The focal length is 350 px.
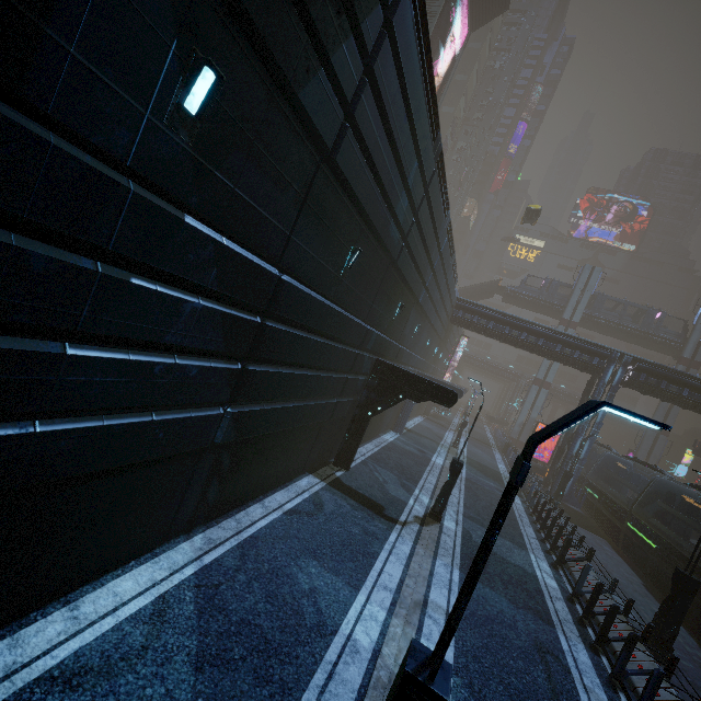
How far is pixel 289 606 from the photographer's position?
6844mm

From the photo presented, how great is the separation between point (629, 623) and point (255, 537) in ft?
36.5

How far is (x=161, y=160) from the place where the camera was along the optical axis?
4102mm

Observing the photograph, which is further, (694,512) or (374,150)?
(694,512)

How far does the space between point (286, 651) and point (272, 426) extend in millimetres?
4328

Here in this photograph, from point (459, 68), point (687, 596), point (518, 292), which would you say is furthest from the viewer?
point (459, 68)

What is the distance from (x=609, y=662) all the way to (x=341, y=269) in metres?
12.5

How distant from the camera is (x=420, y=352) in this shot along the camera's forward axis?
25250 mm

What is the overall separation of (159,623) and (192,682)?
106 centimetres

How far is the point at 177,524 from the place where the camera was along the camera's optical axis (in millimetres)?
7156

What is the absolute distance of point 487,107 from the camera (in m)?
77.5

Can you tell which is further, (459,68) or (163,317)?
(459,68)

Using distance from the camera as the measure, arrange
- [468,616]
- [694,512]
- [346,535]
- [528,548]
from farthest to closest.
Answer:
[694,512], [528,548], [346,535], [468,616]

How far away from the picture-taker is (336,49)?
5.66 metres

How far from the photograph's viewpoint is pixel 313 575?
795 cm

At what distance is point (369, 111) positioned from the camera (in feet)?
23.5

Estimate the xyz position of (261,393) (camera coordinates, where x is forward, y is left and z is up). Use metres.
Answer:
(7.66, 1.95, -0.95)

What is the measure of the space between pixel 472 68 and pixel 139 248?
259 ft

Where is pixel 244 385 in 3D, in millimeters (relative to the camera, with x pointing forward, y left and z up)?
(6980, 2105, -687)

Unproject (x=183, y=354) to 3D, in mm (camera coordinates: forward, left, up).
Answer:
(5496, 2619, -60)

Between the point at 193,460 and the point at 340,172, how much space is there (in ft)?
21.1

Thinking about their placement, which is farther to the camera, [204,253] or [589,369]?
[589,369]

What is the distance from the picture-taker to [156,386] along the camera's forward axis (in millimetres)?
5027
